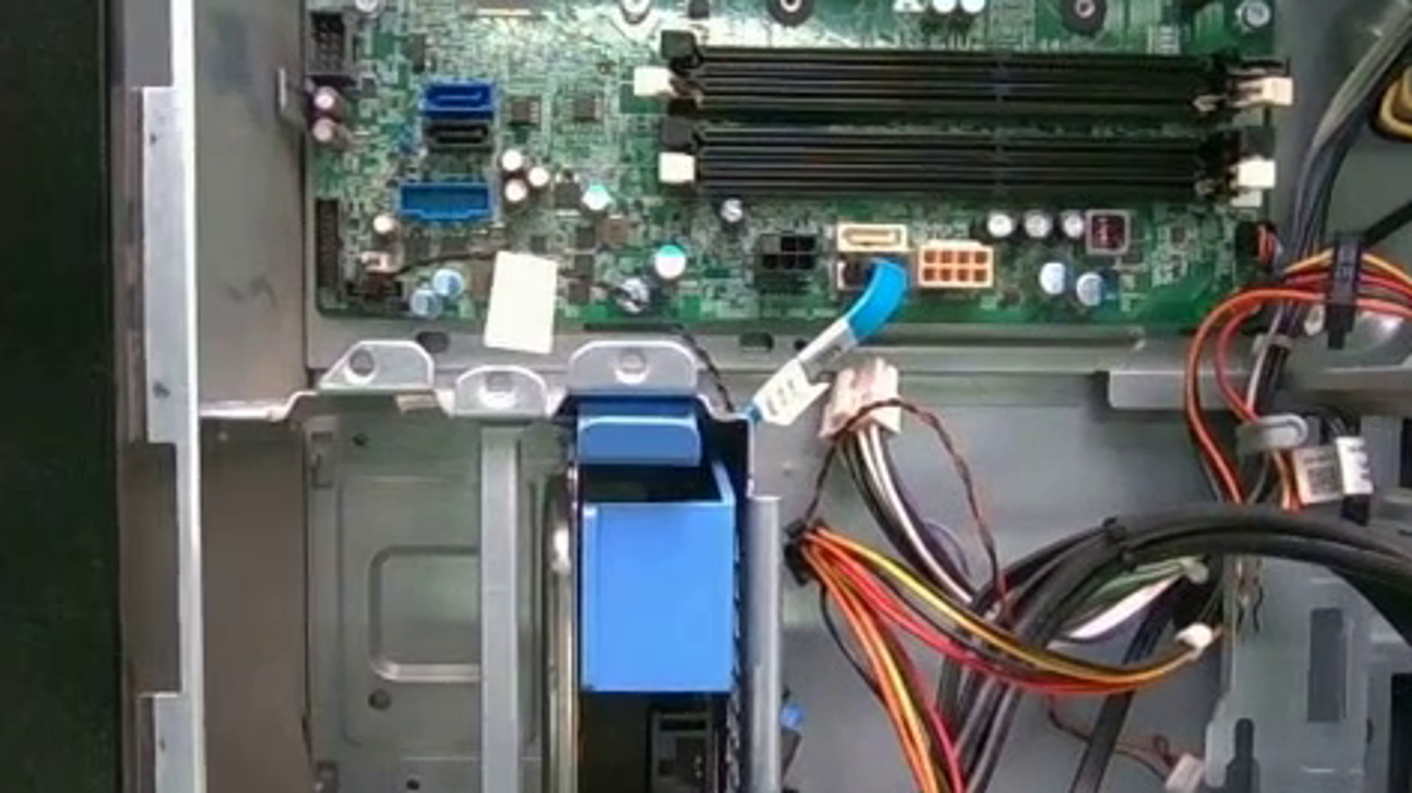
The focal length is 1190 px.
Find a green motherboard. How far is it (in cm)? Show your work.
Location: (713, 10)
Edge pixels: (309, 20), (1272, 20)
Size in the image = 1272 - 309 = 963 px
True size ~ 24.8 cm
Depth = focal length * true size / size in the image = 1190 * 24.8 / 963 = 30.6 cm
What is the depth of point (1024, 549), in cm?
32.3
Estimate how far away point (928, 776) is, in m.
0.254
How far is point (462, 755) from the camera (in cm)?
32.5
